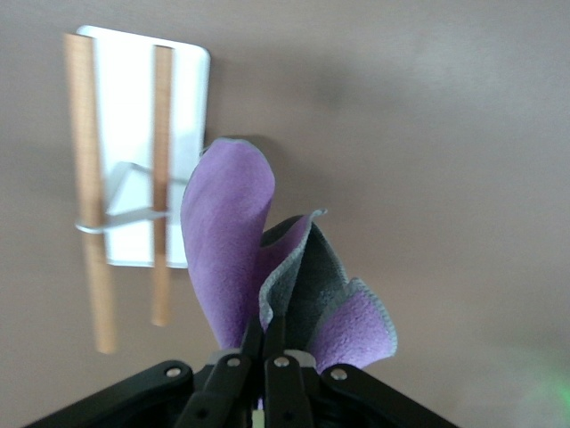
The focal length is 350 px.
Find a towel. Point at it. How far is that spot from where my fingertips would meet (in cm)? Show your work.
Where the fingertips would meet: pixel (266, 348), depth ≈ 16.4 cm
Towel: pixel (283, 271), depth ≈ 14.9 cm
Ahead = object depth − fingertip depth = 14.9 − 16.4 = -1.5 cm
Right of the fingertips ≈ 0.9 cm
Down from the fingertips ≈ -3.9 cm
Distance = √(ahead² + right² + down²) = √((-1.5)² + 0.9² + (-3.9)²) = 4.3 cm
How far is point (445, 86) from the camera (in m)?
0.37
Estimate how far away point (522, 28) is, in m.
0.36
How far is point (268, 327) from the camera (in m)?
0.15
